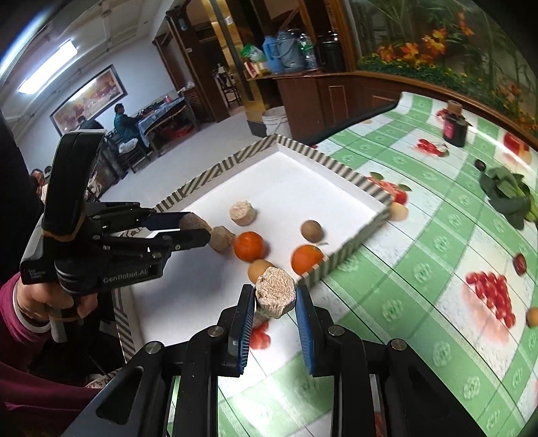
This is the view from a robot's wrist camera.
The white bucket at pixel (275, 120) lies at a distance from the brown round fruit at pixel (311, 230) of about one thousand seven hundred eighty-one millimetres.
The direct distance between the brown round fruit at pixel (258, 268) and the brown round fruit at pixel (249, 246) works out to twenty-six millimetres.
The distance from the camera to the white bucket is one thousand six hundred forty-two millimetres.
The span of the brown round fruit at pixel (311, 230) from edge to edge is twenty-five millimetres.
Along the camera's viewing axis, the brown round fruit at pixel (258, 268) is one hundred ninety-five millimetres out.
